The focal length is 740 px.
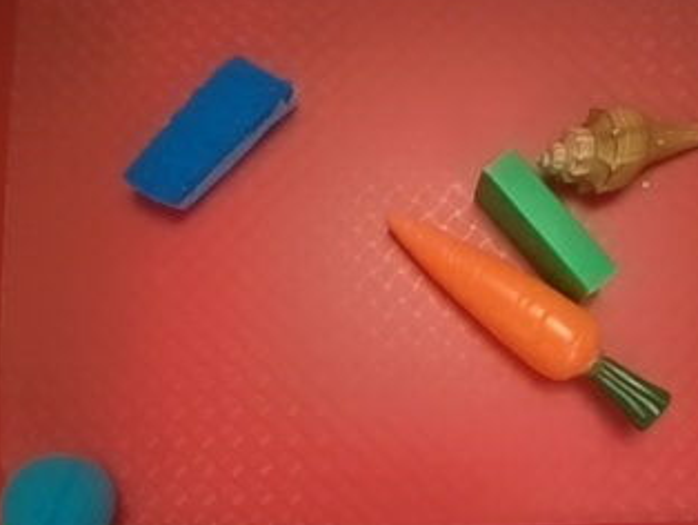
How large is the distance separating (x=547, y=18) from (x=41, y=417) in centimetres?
26.3

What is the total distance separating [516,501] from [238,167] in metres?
0.173

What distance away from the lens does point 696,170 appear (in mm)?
293

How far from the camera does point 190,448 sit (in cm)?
28.8

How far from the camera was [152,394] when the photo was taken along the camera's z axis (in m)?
0.295

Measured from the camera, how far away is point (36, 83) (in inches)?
12.94

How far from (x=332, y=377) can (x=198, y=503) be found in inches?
2.81

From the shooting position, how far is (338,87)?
31.5 cm

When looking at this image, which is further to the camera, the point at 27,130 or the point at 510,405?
the point at 27,130

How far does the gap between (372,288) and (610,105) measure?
0.124 m

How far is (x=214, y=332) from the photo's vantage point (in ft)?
0.976

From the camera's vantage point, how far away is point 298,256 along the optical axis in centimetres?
30.1

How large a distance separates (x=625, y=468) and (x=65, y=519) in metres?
0.211

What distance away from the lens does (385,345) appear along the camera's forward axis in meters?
0.289

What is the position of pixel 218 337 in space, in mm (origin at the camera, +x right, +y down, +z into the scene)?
(-52, 29, 297)

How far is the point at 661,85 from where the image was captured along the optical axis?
30.3cm

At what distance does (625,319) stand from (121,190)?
0.688 ft

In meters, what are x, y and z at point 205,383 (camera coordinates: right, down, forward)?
(-0.057, 0.047, 0.293)

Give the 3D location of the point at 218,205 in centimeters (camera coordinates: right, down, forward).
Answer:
(-5.2, -2.3, 30.9)
